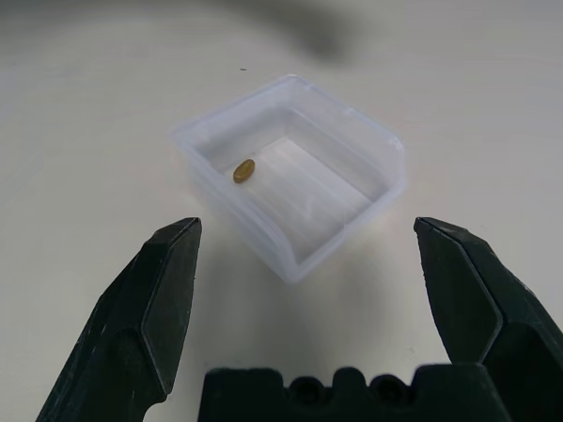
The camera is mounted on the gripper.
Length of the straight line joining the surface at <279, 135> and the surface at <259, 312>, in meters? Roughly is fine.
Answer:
0.14 m
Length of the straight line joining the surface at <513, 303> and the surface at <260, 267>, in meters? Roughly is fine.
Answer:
0.15 m
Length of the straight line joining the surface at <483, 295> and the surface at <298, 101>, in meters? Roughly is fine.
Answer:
0.22 m
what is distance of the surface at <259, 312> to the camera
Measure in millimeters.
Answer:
196 mm
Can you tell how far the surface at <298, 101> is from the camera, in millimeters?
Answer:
276 mm
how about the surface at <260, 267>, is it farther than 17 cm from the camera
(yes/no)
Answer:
yes
